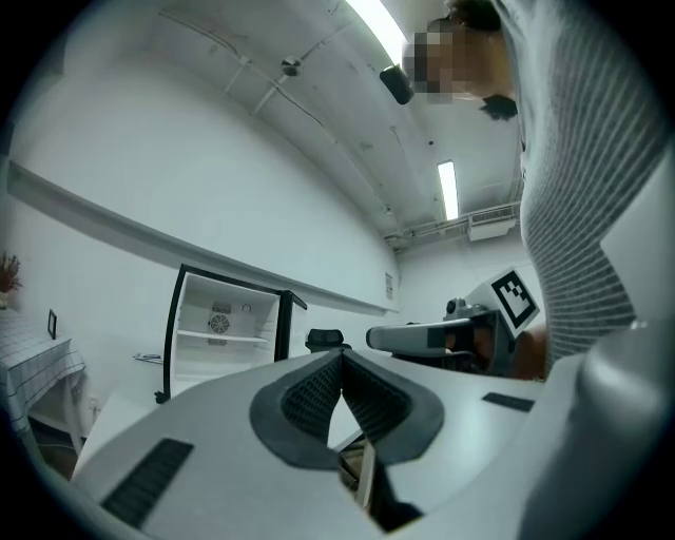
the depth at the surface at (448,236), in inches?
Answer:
approx. 128.8 inches
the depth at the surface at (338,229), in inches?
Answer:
approx. 84.5 inches
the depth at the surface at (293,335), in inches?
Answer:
approx. 31.6 inches
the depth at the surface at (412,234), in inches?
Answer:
approx. 121.3 inches
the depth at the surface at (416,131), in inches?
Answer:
approx. 63.5 inches
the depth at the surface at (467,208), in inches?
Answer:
approx. 103.6 inches
